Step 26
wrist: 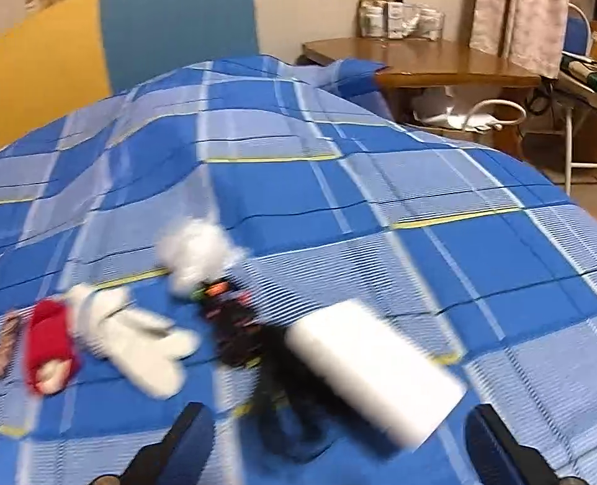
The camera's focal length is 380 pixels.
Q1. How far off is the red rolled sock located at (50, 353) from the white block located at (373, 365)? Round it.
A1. 25 cm

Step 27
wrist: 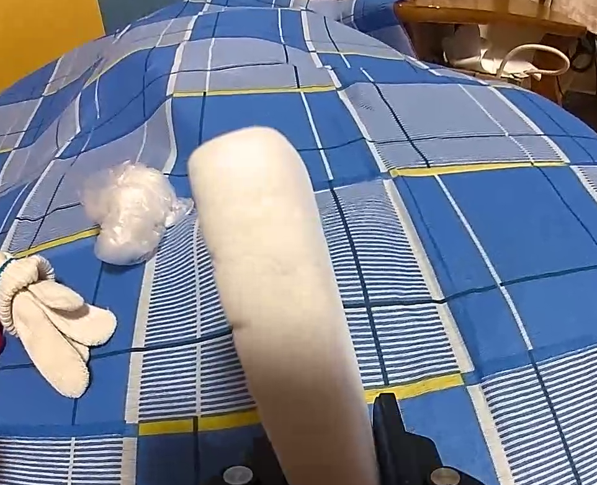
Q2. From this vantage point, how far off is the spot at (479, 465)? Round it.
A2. 13 cm

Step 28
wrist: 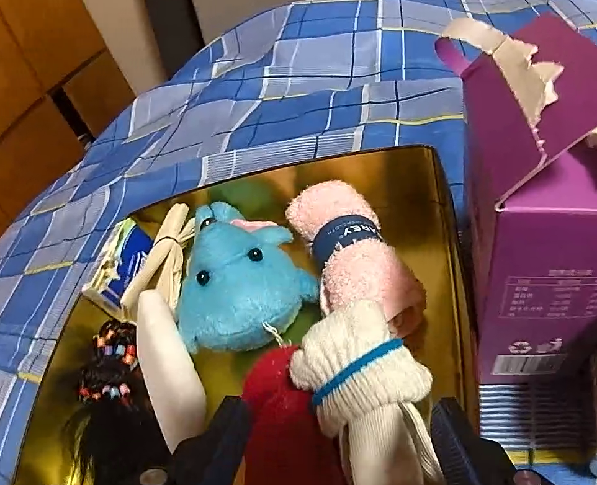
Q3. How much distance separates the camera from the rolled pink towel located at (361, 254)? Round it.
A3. 20 cm

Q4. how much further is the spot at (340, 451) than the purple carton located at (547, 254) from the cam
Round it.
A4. 5 cm

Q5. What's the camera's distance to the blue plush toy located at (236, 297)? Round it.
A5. 20 cm

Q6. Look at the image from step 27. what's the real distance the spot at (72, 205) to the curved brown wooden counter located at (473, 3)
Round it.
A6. 81 cm

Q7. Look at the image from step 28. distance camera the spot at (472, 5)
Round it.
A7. 62 cm

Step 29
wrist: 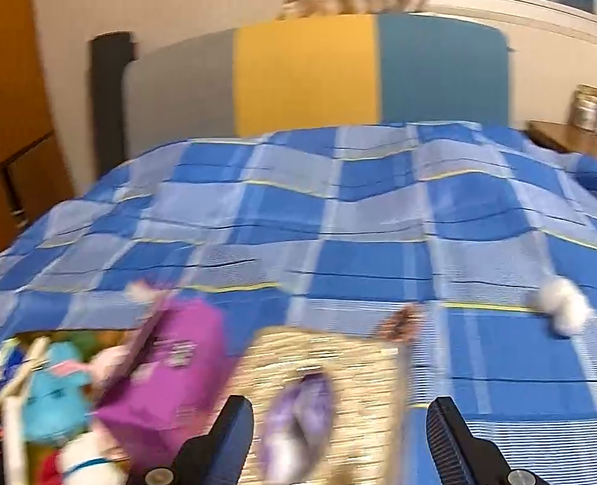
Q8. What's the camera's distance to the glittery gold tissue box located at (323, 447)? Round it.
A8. 18 cm

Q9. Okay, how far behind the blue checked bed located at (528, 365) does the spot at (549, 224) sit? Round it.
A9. 17 cm

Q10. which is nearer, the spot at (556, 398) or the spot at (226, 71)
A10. The spot at (556, 398)

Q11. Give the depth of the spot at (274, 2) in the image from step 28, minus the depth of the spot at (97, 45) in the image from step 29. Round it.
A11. -21 cm

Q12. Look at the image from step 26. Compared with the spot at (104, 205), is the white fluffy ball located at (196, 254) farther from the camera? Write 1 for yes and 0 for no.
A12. 0

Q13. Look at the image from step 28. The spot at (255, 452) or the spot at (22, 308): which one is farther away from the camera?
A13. The spot at (22, 308)

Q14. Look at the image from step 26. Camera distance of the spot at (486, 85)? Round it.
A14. 81 cm

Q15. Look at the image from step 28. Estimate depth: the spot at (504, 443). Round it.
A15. 14 cm

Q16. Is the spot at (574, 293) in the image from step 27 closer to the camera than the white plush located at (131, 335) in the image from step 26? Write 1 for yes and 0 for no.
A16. 1

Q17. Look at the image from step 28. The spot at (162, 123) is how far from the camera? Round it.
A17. 64 cm

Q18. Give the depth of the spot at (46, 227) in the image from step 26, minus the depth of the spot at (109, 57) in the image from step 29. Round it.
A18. -55 cm

